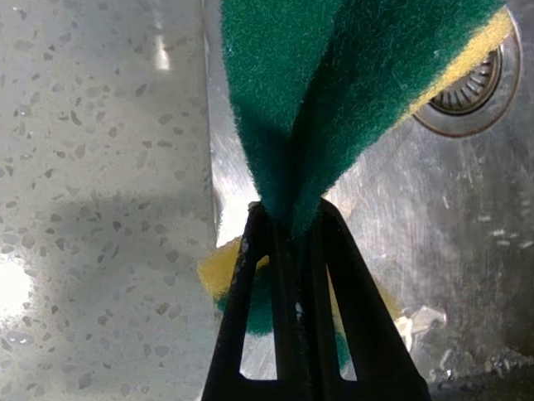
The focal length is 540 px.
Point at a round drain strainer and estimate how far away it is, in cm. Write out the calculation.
Position in the image: (467, 106)
Edge pixels: (436, 133), (520, 60)
Span in pixels = sqrt((520 - 436)**2 + (133 - 60)**2) = 111 px
Physical span ~ 9.5 cm
Depth = focal length * physical span / span in pixels = 540 * 9.5 / 111 = 46.2 cm
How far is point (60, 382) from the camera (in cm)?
15.7
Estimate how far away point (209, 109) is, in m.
0.168
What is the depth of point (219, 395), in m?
0.080
